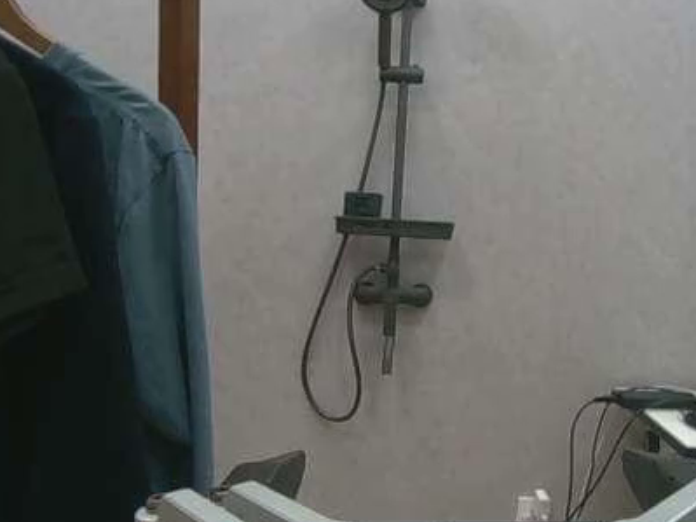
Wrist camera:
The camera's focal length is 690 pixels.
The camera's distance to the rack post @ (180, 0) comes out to 91 cm.
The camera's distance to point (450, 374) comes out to 170 cm.
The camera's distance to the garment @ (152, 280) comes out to 60 cm.
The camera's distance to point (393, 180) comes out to 170 cm.
